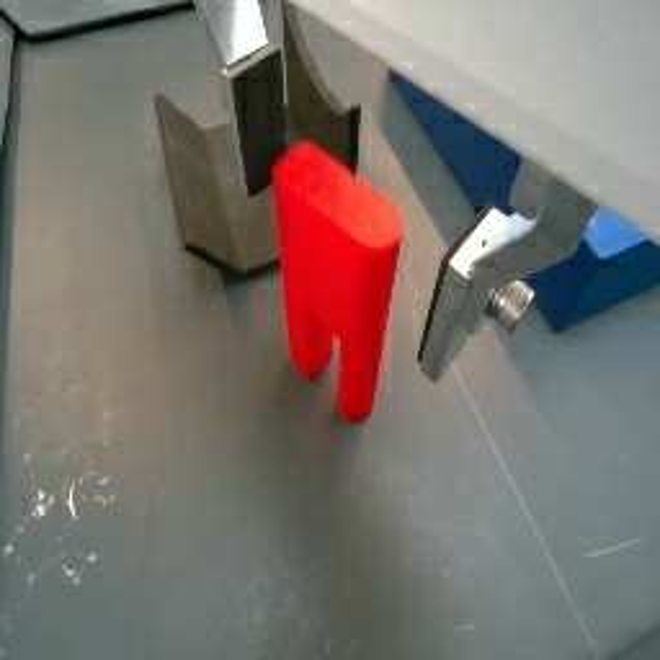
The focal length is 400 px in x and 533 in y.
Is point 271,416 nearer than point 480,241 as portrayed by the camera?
No

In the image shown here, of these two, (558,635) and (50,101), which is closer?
(558,635)

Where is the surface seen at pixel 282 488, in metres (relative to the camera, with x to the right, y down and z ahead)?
(-0.020, 0.060, 0.201)

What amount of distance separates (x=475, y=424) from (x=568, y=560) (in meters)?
0.06

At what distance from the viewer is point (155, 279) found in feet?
0.85

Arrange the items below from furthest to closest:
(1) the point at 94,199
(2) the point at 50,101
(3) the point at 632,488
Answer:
(2) the point at 50,101
(1) the point at 94,199
(3) the point at 632,488

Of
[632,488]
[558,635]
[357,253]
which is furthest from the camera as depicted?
[632,488]

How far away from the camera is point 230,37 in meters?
0.12

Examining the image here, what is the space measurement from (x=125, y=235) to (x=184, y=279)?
0.183 feet

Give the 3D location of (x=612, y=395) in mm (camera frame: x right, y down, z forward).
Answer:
(162, 28, 222)

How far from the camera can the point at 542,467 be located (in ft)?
0.67

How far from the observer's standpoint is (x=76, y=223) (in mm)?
282

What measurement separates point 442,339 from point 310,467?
4.04 inches

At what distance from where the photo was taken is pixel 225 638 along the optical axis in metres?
0.17

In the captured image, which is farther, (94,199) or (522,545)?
(94,199)

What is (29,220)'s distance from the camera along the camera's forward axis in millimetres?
284

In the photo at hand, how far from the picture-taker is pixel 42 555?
187 millimetres

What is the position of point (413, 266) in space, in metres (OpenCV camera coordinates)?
(0.060, -0.031, 0.264)

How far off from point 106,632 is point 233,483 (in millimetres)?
70

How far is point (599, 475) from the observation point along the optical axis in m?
0.20

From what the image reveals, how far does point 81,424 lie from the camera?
216mm

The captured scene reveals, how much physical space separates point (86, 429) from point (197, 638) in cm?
10.3
